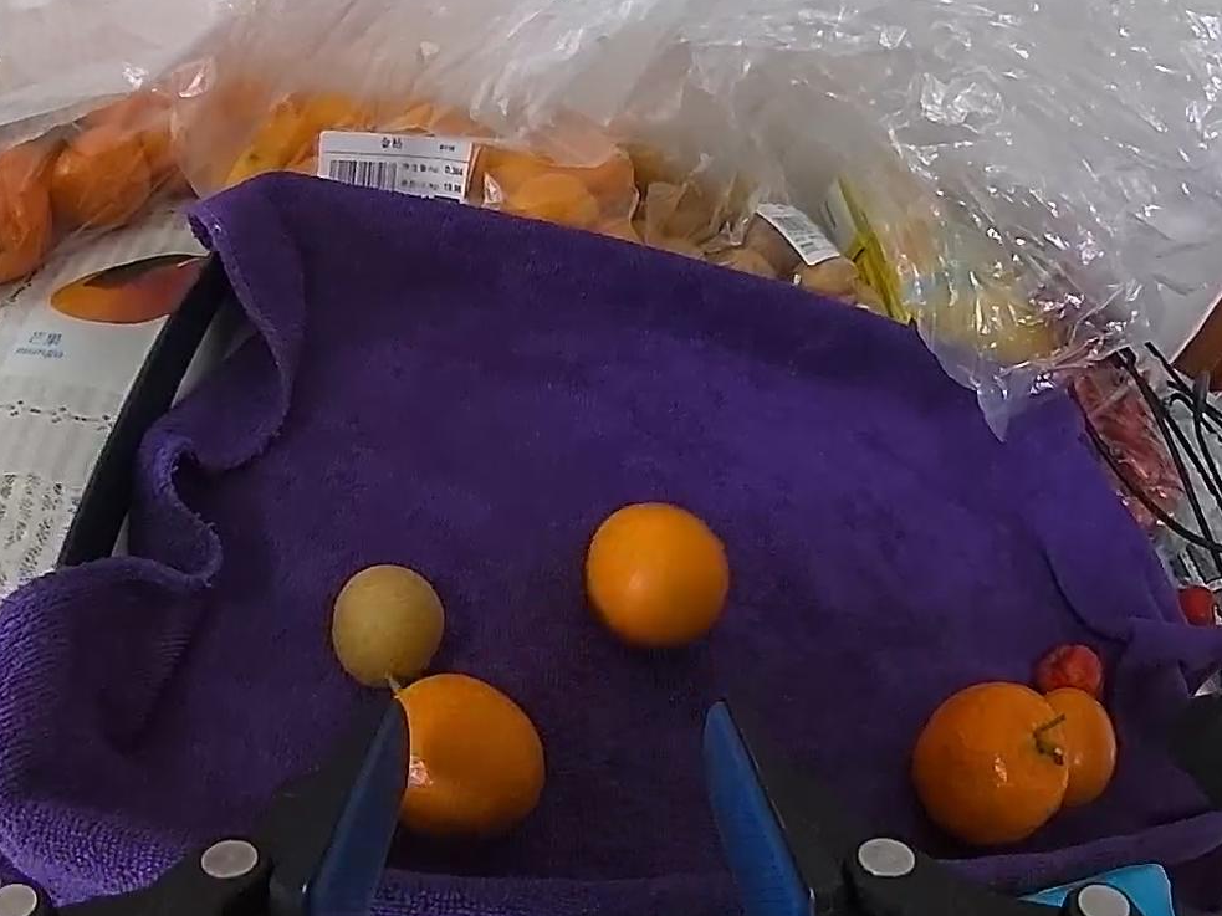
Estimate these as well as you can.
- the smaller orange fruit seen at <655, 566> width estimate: 34 millimetres
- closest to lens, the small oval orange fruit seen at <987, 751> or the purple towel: the small oval orange fruit
